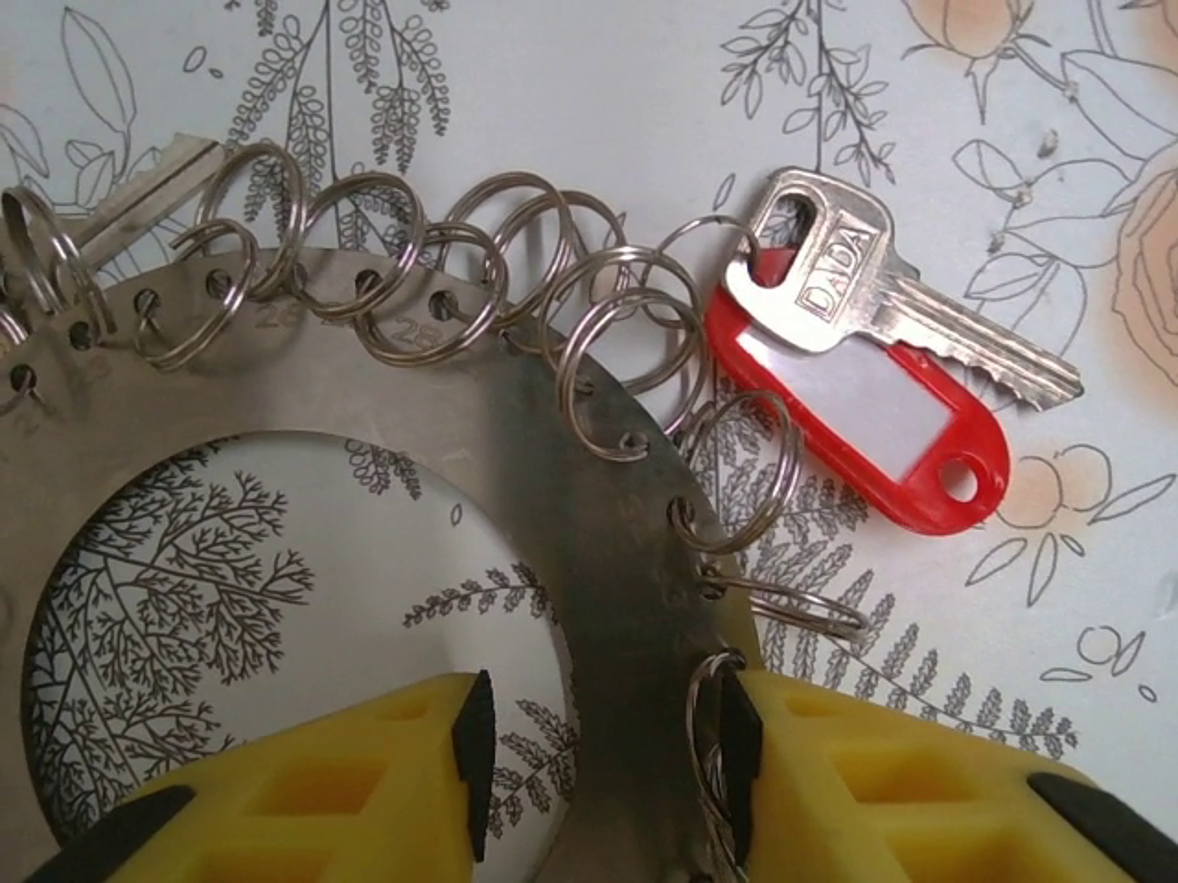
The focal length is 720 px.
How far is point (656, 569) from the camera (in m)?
0.106
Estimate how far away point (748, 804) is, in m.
0.081
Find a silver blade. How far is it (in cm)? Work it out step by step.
Location: (917, 317)
Opposite edges: (878, 301), (1082, 391)
Size in the image = √((1082 − 878)² + (391 − 301)²) = 223 px
Actual size ≈ 3.2 cm
Distance from the camera = focal length × actual size ÷ size in the image = 720 × 3.2 ÷ 223 = 10.3 cm
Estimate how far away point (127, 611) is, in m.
0.112
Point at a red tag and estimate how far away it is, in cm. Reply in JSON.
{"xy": [913, 497], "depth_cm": 9.8}
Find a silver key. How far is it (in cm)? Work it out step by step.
Location: (849, 286)
Opposite edges: (797, 254), (1081, 390)
Size in the image = √((1081 − 797)² + (390 − 254)²) = 315 px
Actual size ≈ 4.5 cm
Distance from the camera = focal length × actual size ÷ size in the image = 720 × 4.5 ÷ 315 = 10.3 cm
